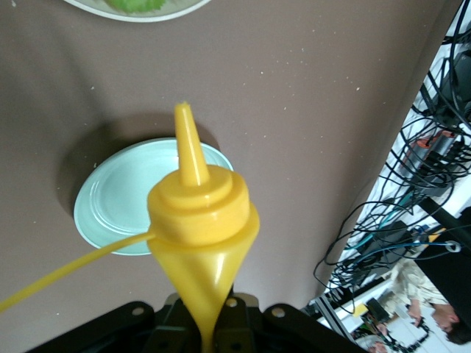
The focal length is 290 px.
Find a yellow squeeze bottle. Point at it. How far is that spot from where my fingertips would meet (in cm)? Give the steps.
Where the fingertips would meet: pixel (218, 281), depth ≈ 16.4 cm
Yellow squeeze bottle: pixel (204, 223), depth ≈ 9.6 cm
Ahead = object depth - fingertip depth = 9.6 - 16.4 = -6.8 cm
Right of the fingertips ≈ 0.0 cm
Down from the fingertips ≈ -4.4 cm
Straight-line distance = √(ahead² + right² + down²) = √((-6.8)² + 0.0² + (-4.4)²) = 8.1 cm
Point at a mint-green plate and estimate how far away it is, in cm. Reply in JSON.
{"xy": [110, 211], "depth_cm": 35.6}
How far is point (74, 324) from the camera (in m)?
0.500
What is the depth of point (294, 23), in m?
0.311
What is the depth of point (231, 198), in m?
0.101
